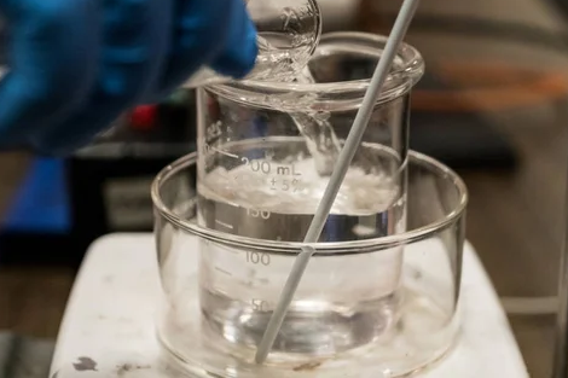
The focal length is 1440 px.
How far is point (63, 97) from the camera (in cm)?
36.3
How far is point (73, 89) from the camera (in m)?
0.363
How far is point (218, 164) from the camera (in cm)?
47.7
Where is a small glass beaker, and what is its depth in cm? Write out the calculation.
Position in the image: (291, 182)
Endpoints: (284, 349), (328, 35)
Size in pixels = √((328 − 284)² + (349 − 35)²) = 317 px
Real size ≈ 10.4 cm
Depth = focal length × real size / size in pixels = 1440 × 10.4 / 317 = 47.2 cm
